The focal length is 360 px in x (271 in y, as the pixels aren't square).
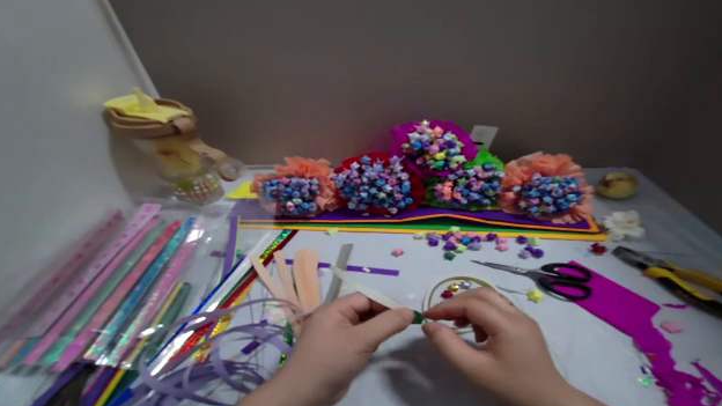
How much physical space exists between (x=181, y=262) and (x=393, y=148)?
0.32 m

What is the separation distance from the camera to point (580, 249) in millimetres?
441

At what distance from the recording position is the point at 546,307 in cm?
36.2

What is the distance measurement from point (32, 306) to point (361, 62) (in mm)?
1078

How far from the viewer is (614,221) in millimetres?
458

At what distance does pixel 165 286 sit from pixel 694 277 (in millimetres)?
588

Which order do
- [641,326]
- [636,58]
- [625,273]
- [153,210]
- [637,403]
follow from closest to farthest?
[637,403] < [641,326] < [625,273] < [153,210] < [636,58]

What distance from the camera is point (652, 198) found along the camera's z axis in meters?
0.53

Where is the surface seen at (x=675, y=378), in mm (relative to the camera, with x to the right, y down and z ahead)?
(277, 206, 283)

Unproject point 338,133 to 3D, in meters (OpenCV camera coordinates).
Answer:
(-0.067, -0.292, 1.204)

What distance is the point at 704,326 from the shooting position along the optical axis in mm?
328

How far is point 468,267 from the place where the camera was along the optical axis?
42.1 cm

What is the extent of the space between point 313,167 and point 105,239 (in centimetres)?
27.7

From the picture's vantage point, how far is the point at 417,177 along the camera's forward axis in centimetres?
47.8

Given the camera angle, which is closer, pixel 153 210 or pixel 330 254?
pixel 330 254

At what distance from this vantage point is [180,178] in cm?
54.0

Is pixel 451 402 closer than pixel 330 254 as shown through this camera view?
Yes

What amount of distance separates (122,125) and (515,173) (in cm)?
49.6

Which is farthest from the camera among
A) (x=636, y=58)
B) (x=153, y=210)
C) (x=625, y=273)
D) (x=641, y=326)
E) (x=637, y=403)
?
(x=636, y=58)

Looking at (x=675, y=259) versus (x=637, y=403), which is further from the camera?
(x=675, y=259)

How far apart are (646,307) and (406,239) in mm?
282

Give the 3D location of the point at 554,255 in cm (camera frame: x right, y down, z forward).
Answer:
(24.3, 8.8, 43.1)

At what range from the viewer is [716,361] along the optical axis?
0.969ft
